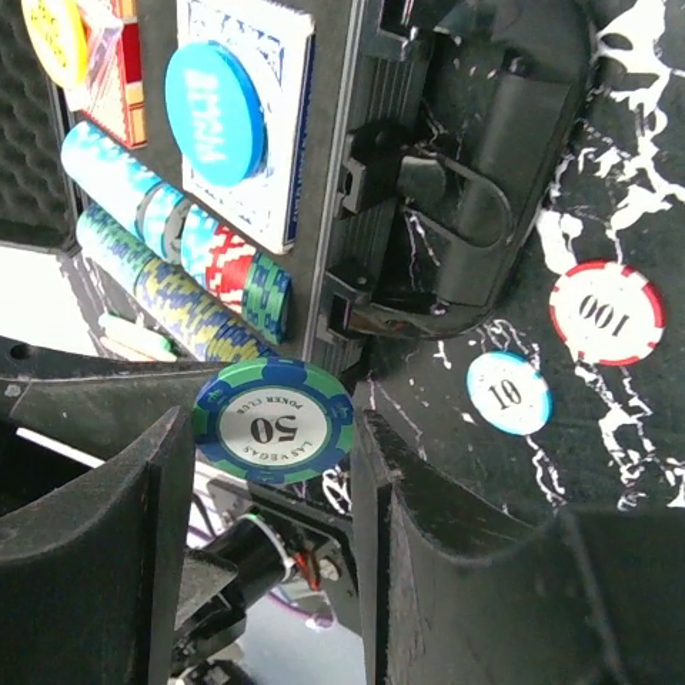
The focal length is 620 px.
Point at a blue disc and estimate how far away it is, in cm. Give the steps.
Position in the image: (214, 113)
Edges: (192, 45), (237, 182)
Size in pixels = sqrt((237 - 192)^2 + (182 - 45)^2) = 144 px
Real size ≈ 4.7 cm
Depth = focal length * real size / size in pixels = 620 * 4.7 / 144 = 20.2 cm
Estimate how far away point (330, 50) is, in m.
0.194
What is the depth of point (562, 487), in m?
0.273
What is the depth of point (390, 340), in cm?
31.4
